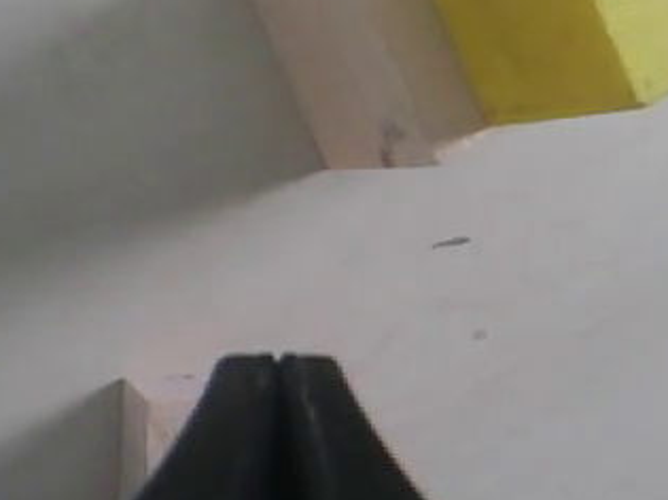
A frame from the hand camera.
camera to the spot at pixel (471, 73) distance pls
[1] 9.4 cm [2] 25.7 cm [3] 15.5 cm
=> 2
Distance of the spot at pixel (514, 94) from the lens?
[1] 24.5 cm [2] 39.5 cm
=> 1
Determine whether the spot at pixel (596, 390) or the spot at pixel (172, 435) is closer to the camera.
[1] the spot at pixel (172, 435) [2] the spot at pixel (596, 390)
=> 1
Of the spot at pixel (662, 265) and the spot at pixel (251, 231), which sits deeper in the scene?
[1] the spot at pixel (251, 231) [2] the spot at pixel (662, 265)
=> 2
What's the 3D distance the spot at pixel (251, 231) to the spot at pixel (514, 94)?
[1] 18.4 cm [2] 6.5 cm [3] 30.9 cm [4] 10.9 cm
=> 4
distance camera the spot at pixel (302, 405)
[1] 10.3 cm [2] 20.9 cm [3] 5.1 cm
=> 1
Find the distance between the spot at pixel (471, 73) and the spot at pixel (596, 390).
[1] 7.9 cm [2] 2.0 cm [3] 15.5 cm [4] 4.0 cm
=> 3
